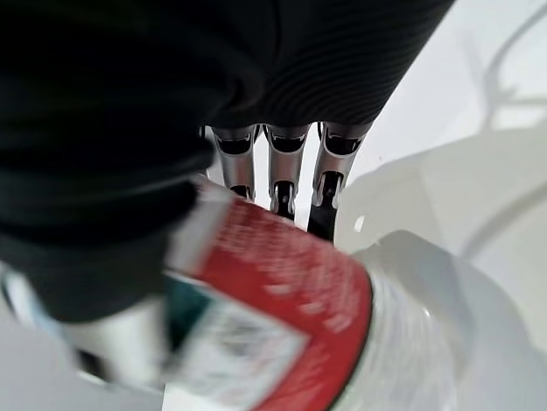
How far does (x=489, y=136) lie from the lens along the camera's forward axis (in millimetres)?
117

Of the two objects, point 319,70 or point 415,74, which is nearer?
point 319,70

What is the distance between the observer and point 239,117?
6.7 cm

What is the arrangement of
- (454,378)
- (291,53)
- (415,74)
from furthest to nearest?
(415,74) → (454,378) → (291,53)

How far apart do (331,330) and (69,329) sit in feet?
0.204

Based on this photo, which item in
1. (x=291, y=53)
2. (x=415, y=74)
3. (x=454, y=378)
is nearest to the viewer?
(x=291, y=53)

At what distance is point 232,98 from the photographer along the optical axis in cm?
5.4

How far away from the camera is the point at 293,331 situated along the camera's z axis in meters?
0.065

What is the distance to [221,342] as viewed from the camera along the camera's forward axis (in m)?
0.063

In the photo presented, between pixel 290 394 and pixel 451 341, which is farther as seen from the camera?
pixel 451 341

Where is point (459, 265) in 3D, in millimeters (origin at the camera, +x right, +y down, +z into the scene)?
(74, 24, 106)

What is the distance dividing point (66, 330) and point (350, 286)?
73mm

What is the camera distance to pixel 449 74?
13.6 cm

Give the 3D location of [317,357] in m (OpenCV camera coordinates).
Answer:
(0.011, 0.039, 0.067)

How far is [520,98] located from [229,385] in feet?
0.506

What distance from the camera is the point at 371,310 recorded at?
0.077m

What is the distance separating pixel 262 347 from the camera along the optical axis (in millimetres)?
64

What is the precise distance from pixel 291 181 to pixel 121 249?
0.255 ft

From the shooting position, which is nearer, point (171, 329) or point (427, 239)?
point (171, 329)

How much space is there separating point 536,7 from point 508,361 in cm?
16.1

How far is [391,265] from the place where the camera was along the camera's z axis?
12.3 centimetres

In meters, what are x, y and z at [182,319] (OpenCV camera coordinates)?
(-0.022, 0.027, 0.062)

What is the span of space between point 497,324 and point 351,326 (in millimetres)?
61
